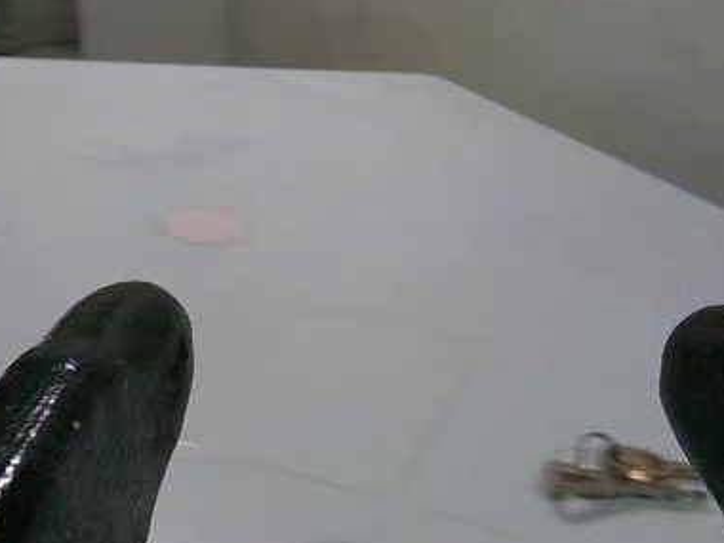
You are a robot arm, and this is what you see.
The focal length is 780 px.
Between the spot at pixel (345, 256) and the spot at pixel (572, 25), the lens is nearest to the spot at pixel (345, 256).
Measured from the camera, the spot at pixel (614, 12) is 32.6 inches away.
In the comparison between the spot at pixel (334, 315) and the spot at pixel (564, 63), the closer to the camera is the spot at pixel (334, 315).
The camera depth at the spot at pixel (319, 214) is 18.1 inches.
Going straight from the spot at pixel (492, 42) to the spot at pixel (319, 214) covers 22.5 inches.
Between the spot at pixel (345, 256) and the spot at pixel (614, 12), the distance is 22.5 inches.
